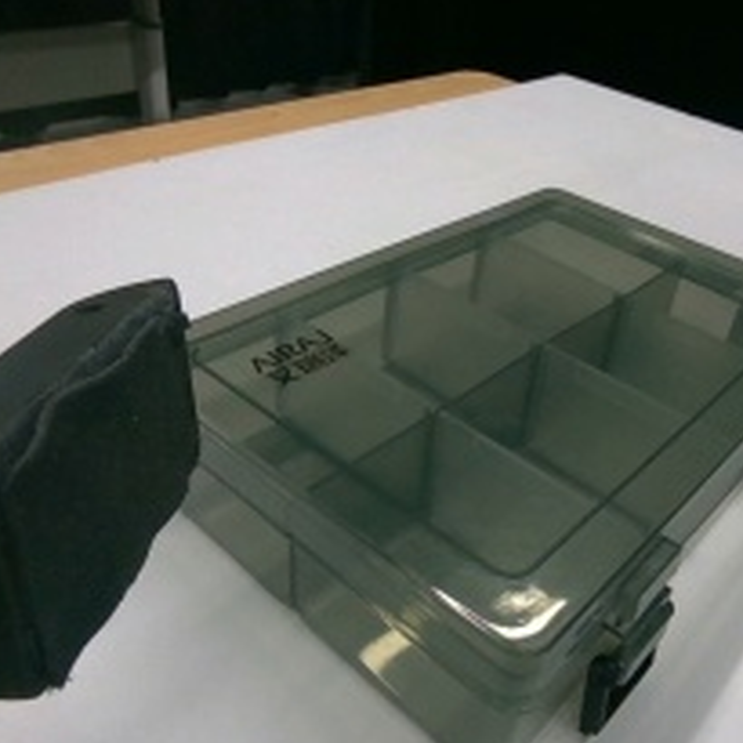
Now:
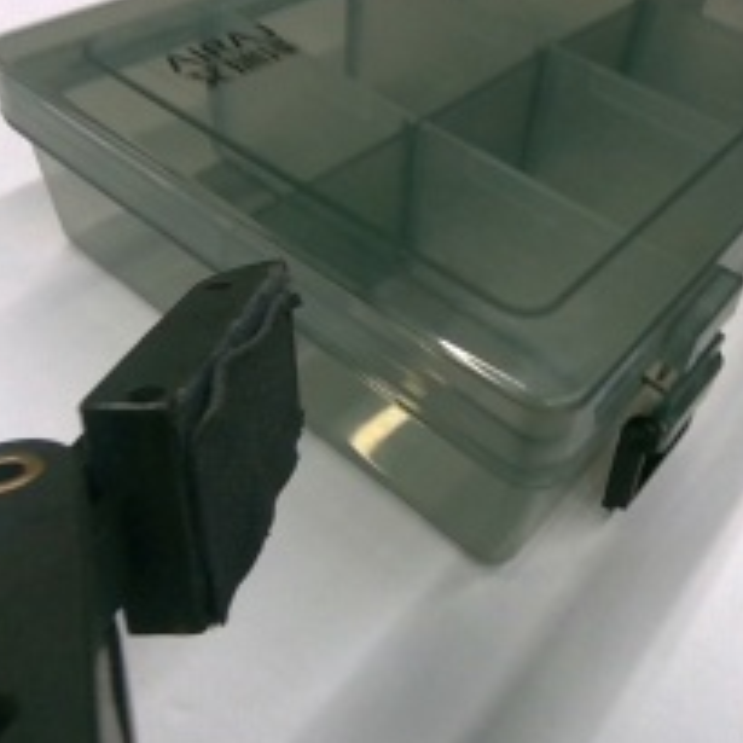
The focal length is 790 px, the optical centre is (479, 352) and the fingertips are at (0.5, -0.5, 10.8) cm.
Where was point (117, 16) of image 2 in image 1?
[214, 325]
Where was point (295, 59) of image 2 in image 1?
[346, 361]
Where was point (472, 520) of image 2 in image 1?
[470, 741]
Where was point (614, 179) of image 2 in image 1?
[587, 459]
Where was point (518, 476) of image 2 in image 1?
[503, 703]
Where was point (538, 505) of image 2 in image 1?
[521, 728]
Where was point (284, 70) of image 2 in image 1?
[337, 370]
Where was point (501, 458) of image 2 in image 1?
[489, 688]
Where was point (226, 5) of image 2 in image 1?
[298, 313]
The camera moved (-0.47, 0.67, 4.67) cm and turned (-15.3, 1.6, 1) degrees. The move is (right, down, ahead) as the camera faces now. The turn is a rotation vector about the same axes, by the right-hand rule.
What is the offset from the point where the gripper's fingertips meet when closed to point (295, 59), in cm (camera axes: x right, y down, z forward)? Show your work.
Match in image 1: (346, 361)
Lens distortion: small
Corrected for the turn = (346, 361) rotated by (15.3, -1.6, -1) degrees = (317, 148)
Parallax in y = 148 - 59 = 89 px
Pixels from centre = 148 - 352 = -204 px
Depth = (focal length * move down - pixels from centre * move ahead) / parallax = (790 * 0.67 - (-204) * 4.67) / 89 = (529.3 - (-952.68)) / 89 = 1481.98 / 89 = 16.7 cm
Right of the camera = (x - centre x) * depth / focal length = (295 - 479) * 16.7 / 790 = -3.9 cm
Down from the camera = (y - centre y) * depth / focal length = (59 - 352) * 16.7 / 790 = -6.2 cm
From the fingertips = (right, down, depth) - fingertips = (-3.9, -6.2, 16.7) - (0.5, -0.5, 10.8) = (-4.4, -5.7, 5.9) cm
Would closing now pinch that exact spot? no
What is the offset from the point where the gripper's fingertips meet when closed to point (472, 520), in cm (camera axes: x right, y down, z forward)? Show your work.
Match in image 1: (470, 741)
Lens distortion: small
Corrected for the turn = (470, 741) rotated by (15.3, -1.6, -1) degrees = (454, 505)
Parallax in x = 454 - 472 = -18 px
Pixels from centre = 454 - 479 = -25 px
Depth = (focal length * move right - pixels from centre * move ahead) / parallax = (790 * (-0.47) - (-25) * 4.67) / (-18) = (-371.3 - (-116.75)) / (-18) = -254.55 / (-18) = 14.1 cm
Right of the camera = (x - centre x) * depth / focal length = (472 - 479) * 14.1 / 790 = -0.1 cm
Down from the camera = (y - centre y) * depth / focal length = (520 - 352) * 14.1 / 790 = 3.0 cm
From the fingertips = (right, down, depth) - fingertips = (-0.1, 3.0, 14.1) - (0.5, -0.5, 10.8) = (-0.6, 3.5, 3.3) cm
Would closing now pinch that exact spot? no
